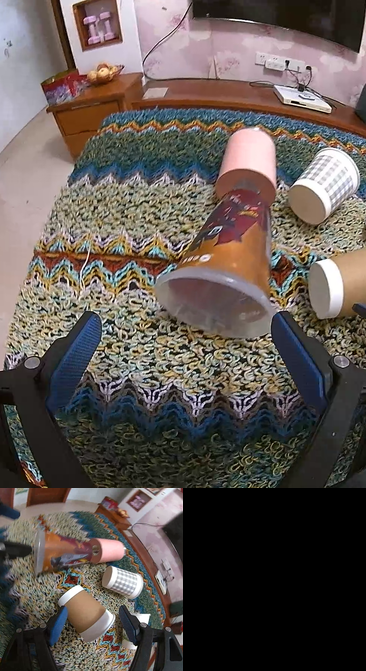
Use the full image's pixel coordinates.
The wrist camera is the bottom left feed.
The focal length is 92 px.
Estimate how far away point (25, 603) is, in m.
0.140
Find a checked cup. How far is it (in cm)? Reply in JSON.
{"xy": [123, 583], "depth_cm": 19.6}
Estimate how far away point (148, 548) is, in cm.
126.5
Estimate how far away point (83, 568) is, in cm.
22.7
